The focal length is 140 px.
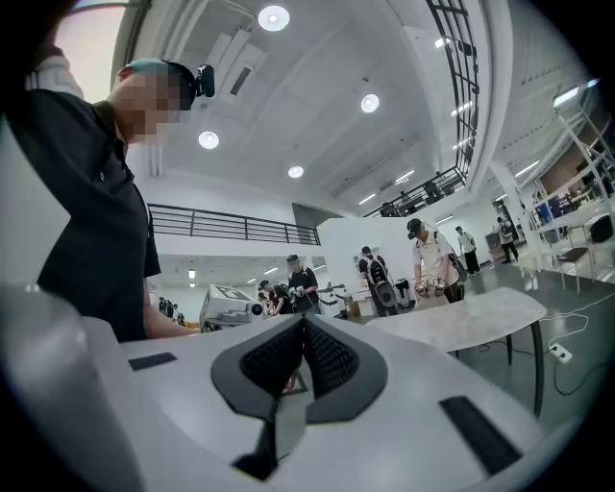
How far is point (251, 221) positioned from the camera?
4.60 m

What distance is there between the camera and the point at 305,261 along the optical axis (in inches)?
206.79
